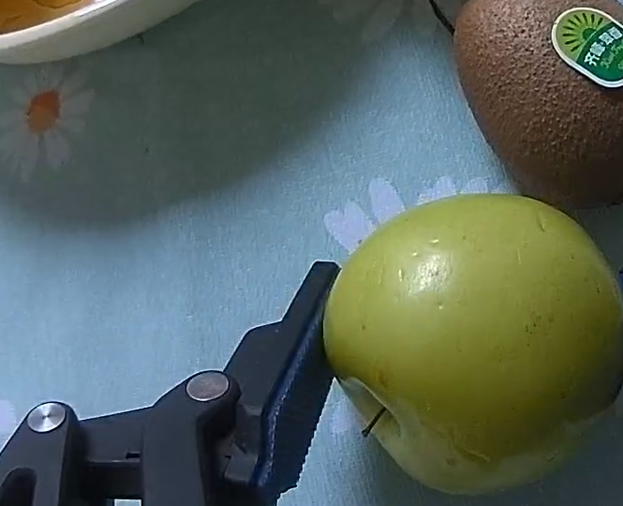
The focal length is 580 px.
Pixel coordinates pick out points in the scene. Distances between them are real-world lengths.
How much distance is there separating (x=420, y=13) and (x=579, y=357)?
0.113m

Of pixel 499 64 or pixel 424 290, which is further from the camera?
pixel 499 64

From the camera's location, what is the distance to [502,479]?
3.37 inches

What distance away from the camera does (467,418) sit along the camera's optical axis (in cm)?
7.8

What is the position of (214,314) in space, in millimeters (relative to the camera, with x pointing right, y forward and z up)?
(-24, 141, -15)

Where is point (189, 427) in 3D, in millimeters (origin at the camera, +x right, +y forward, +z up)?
(-18, 78, -25)

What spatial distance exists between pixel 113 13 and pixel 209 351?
0.279 ft

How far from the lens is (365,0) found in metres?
0.158

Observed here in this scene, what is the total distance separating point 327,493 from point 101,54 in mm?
141

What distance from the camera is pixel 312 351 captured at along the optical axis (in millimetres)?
99

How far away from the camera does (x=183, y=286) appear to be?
0.474ft

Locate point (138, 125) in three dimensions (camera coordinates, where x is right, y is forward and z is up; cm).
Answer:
(-5.2, 16.0, 3.4)

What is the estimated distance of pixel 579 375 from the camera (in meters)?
0.079

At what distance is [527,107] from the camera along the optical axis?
0.353ft

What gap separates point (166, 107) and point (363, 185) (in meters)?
0.063

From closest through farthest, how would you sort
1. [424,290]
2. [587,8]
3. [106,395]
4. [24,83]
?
[424,290], [587,8], [106,395], [24,83]

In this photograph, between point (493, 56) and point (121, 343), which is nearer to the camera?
point (493, 56)

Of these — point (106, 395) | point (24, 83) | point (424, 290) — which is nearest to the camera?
point (424, 290)

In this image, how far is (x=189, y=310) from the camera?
5.61 inches

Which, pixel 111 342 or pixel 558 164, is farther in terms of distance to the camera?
pixel 111 342

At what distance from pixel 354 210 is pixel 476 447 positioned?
0.074 m

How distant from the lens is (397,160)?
0.142 metres

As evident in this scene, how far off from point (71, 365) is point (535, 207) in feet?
0.403
